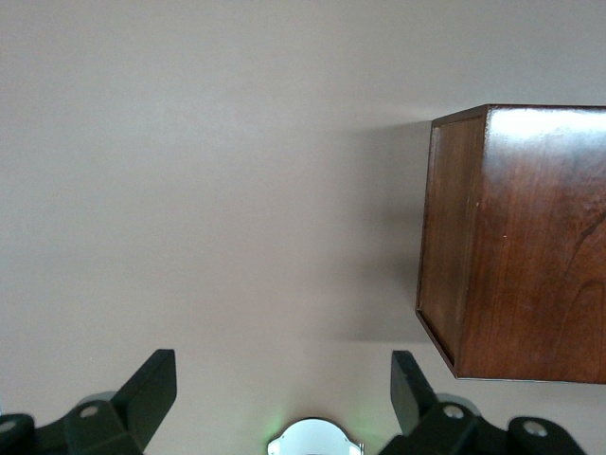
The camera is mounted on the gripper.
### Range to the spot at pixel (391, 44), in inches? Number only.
23.3

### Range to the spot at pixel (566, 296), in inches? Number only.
17.6

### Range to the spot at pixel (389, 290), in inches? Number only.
26.7

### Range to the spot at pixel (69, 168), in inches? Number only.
25.6

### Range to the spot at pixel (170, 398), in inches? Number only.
5.9

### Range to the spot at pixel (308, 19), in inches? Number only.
23.2

